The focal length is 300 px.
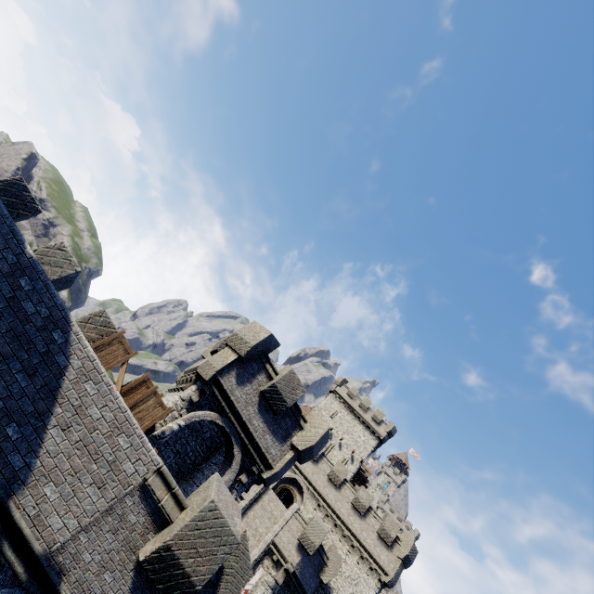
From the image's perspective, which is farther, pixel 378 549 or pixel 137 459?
pixel 378 549

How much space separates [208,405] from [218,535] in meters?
6.07

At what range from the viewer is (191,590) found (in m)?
6.62

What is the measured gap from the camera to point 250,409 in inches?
516

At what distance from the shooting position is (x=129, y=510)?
22.7ft

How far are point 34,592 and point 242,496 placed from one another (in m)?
19.7

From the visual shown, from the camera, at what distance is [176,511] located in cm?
735

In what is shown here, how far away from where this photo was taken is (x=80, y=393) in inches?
278

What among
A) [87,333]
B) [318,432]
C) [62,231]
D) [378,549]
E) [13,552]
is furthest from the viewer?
[62,231]

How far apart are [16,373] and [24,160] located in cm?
9444

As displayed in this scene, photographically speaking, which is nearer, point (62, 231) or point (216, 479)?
point (216, 479)

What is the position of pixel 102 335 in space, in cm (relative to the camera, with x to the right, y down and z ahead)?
(-736, 146, 1124)

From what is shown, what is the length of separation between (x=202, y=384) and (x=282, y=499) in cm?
3804

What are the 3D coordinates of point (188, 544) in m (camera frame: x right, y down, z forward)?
(-2.47, 5.65, 6.79)

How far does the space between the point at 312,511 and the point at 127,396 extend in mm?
23868

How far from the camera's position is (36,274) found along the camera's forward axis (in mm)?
7281

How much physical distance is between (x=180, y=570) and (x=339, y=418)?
42.2m

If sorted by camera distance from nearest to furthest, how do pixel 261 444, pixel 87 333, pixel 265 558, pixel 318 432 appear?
pixel 87 333 → pixel 261 444 → pixel 318 432 → pixel 265 558

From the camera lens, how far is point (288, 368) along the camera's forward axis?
47.7ft

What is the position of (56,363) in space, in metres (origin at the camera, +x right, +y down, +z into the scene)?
(-5.67, 1.56, 6.99)

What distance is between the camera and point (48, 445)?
654 centimetres

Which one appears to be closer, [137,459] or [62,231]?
[137,459]

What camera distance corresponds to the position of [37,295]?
23.5 feet
